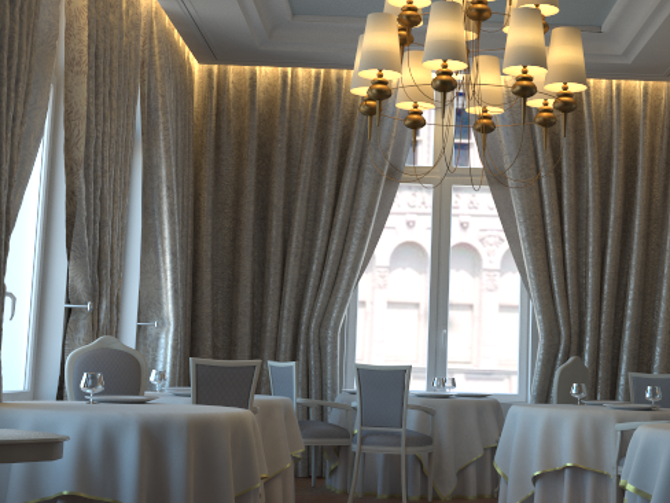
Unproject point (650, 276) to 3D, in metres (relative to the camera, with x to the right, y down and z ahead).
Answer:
(3.20, 0.26, 12.19)

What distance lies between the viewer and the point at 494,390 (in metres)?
18.8

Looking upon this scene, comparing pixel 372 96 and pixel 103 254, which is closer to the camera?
pixel 372 96

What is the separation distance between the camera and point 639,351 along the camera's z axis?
11.9 metres

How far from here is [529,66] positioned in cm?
692

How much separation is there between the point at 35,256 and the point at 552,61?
3.86m

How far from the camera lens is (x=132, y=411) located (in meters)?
6.17

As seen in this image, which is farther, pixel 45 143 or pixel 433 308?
pixel 433 308

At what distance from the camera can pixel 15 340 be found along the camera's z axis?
8673 millimetres

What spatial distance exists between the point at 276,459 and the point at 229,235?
3944mm

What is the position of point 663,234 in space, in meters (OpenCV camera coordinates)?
(3.36, -0.17, 12.23)

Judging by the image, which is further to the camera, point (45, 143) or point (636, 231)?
point (636, 231)

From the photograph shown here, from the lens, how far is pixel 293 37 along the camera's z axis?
11.6m

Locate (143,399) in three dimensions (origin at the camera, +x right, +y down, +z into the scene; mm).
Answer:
(-1078, 833, 7050)

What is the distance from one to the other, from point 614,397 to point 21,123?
7111 mm

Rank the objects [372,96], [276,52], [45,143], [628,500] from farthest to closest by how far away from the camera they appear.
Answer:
[276,52] > [45,143] > [372,96] > [628,500]

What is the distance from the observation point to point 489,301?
1889 cm

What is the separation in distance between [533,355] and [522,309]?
1.68 feet

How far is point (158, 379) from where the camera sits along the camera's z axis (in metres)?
9.57

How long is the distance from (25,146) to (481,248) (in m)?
12.4

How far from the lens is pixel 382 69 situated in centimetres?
693

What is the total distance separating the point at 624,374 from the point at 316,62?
4.32m

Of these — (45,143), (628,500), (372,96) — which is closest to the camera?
(628,500)
